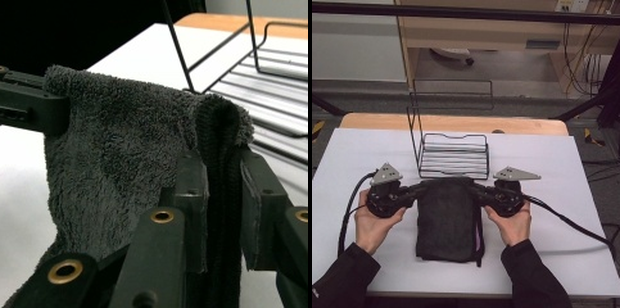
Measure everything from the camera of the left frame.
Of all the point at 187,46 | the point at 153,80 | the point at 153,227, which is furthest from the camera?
the point at 187,46

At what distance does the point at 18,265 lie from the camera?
0.261 metres

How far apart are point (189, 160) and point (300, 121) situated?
0.203 meters

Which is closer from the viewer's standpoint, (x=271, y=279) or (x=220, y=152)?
(x=220, y=152)

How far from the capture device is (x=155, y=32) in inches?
21.68

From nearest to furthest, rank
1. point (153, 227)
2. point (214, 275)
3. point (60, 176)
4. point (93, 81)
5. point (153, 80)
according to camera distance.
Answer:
point (153, 227) → point (214, 275) → point (93, 81) → point (60, 176) → point (153, 80)

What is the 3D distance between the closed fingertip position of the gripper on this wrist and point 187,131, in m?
0.021

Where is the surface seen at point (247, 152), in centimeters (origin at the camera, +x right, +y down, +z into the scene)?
(3.5, -0.1, 10.1)

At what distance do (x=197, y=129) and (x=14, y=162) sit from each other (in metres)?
0.343

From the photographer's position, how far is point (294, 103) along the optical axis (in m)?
0.271

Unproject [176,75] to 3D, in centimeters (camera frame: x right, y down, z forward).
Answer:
(3.3, -11.3, 39.9)

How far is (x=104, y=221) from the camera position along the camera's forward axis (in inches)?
6.04

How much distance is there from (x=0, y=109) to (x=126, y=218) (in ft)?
0.302

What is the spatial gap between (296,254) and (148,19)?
5.383ft

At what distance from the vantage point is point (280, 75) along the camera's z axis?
312 millimetres

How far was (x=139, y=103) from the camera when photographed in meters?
0.138

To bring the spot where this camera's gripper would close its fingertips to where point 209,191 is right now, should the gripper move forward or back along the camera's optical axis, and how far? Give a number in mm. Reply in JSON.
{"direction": "back", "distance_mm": 18}

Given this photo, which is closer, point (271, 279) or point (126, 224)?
point (126, 224)

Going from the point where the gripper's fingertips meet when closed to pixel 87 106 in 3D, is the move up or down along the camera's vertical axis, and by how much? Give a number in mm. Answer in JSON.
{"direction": "up", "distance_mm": 35}

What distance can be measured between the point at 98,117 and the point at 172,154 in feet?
0.191

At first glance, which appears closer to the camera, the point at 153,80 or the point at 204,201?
the point at 204,201

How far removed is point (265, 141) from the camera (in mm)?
251

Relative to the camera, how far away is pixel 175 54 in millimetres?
449

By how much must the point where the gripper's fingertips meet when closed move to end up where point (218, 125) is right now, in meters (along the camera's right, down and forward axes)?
(-0.001, -0.019, -0.009)

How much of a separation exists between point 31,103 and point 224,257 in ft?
0.430

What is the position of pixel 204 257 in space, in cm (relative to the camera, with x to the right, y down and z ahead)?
(1.5, 3.1, 8.1)

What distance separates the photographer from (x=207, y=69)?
0.378 meters
